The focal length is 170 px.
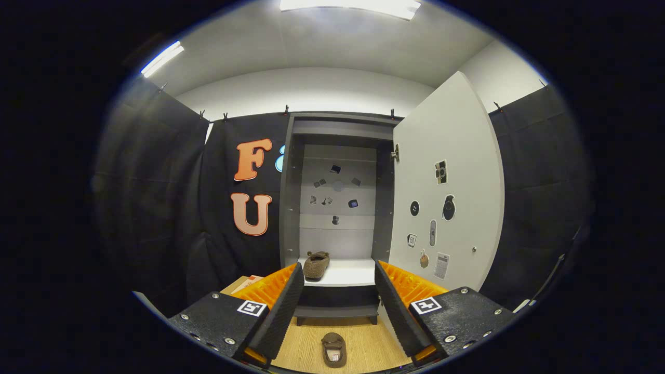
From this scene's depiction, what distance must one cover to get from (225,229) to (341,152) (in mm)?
892

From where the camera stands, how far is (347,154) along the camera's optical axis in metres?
0.797

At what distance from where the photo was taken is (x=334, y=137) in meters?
0.562

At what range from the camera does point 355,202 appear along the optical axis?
77.8cm

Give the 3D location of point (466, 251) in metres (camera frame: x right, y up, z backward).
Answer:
(0.189, -0.096, -0.183)

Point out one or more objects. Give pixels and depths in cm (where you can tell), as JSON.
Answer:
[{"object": "white shelf", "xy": [348, 272], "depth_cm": 58.1}, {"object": "shoe cabinet", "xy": [337, 208], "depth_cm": 77.0}, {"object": "wooden floor", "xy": [358, 343]}]

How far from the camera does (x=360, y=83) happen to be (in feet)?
3.875

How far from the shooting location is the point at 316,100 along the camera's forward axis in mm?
1107

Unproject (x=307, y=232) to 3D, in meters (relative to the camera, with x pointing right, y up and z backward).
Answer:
(-0.138, -0.204, -0.747)

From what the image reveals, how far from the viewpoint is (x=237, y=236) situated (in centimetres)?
90.1

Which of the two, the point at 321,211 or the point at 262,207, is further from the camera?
the point at 262,207

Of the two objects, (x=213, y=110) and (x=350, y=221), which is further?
(x=213, y=110)

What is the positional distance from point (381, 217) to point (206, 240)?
1.089 m

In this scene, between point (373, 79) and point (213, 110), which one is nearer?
point (213, 110)

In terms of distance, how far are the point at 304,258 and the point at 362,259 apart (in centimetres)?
26.9

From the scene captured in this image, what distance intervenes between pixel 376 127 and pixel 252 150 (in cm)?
78.8

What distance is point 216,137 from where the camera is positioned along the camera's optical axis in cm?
93.7

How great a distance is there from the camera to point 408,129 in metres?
0.413
